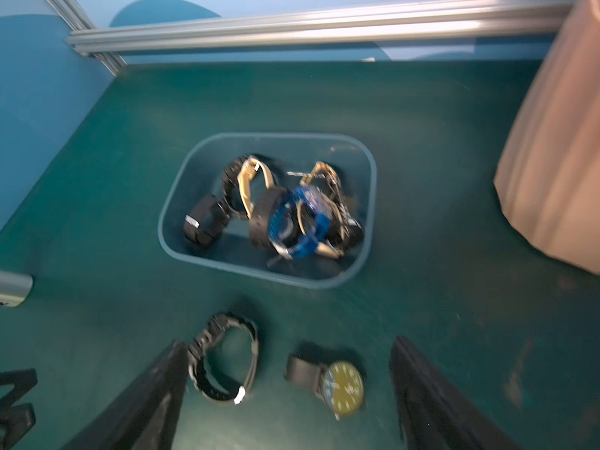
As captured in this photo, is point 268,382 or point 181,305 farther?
point 181,305

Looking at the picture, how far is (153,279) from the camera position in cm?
34.0

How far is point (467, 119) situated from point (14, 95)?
77.8 cm

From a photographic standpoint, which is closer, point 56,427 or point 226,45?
point 56,427

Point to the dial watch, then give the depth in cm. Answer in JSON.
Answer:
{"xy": [343, 385], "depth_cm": 24.3}

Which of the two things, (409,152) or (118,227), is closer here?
(409,152)

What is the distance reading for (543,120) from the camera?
0.641ft

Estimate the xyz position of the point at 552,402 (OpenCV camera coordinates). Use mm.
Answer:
(207, 137, 230)

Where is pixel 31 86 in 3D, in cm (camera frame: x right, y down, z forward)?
(-53.3, -25.5, 45.1)

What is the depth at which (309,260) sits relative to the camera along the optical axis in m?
0.308

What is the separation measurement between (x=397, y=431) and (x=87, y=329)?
15.28 inches

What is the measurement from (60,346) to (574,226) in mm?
571

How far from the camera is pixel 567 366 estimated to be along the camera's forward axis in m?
0.238

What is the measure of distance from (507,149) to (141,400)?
34.0 centimetres

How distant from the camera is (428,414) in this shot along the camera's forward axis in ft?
0.262

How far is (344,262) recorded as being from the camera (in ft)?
0.981

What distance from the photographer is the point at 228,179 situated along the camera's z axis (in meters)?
0.325

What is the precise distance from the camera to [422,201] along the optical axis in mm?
318
